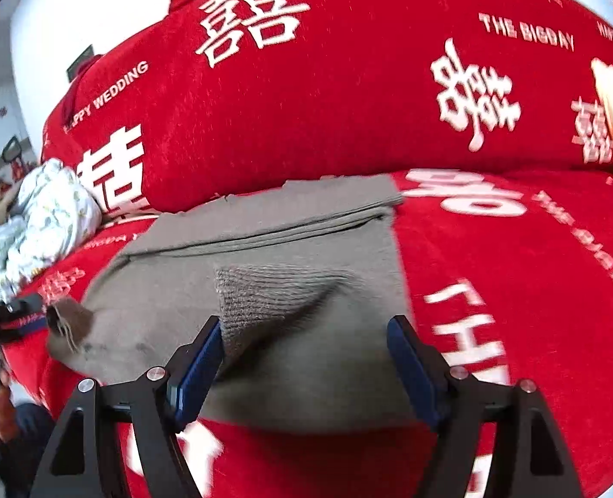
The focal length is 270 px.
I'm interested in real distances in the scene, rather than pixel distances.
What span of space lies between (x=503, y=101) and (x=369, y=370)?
51.1 centimetres

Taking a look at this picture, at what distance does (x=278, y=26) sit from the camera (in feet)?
1.202

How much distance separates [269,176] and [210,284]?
305mm

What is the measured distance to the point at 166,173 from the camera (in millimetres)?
524

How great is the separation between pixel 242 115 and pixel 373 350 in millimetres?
449

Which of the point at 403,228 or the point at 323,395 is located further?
the point at 403,228

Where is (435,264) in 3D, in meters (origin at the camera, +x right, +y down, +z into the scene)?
(0.110, 0.013, 0.206)

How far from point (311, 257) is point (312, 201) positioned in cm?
11.9

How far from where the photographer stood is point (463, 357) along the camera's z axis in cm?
13.5

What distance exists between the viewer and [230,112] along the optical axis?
1.445 ft

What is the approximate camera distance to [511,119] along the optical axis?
33.4 centimetres

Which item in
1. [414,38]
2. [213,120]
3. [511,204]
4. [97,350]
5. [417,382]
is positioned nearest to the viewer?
[417,382]

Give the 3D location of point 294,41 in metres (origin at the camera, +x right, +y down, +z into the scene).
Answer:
(-0.023, -0.376, 0.373)

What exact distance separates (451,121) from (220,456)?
521 millimetres

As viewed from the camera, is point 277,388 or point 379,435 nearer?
point 379,435

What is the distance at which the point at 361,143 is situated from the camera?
42.8 cm

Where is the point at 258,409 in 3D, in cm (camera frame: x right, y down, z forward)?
(-3.0, 10.0, 14.2)

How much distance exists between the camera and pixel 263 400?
146 mm

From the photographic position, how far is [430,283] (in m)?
0.191

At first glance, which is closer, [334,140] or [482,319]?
[482,319]

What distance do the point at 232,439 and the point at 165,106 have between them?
64.2 centimetres

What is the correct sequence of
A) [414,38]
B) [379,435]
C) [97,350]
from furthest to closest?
[414,38], [97,350], [379,435]

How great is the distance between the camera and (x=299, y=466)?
4.39 inches
